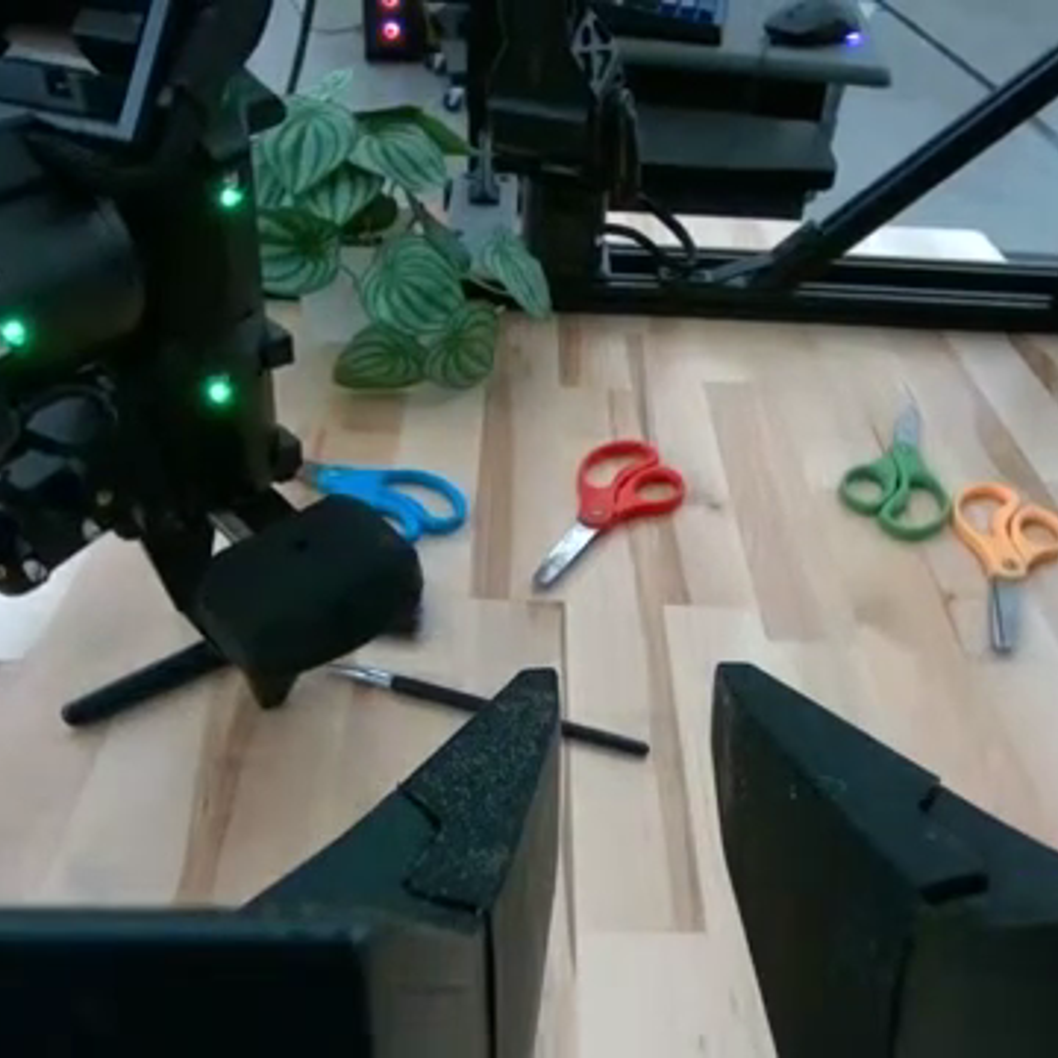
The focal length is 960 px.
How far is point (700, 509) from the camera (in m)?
0.48
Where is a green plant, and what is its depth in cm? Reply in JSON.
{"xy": [348, 163], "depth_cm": 51.2}
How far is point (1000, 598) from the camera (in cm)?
43.8
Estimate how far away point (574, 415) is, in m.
0.54
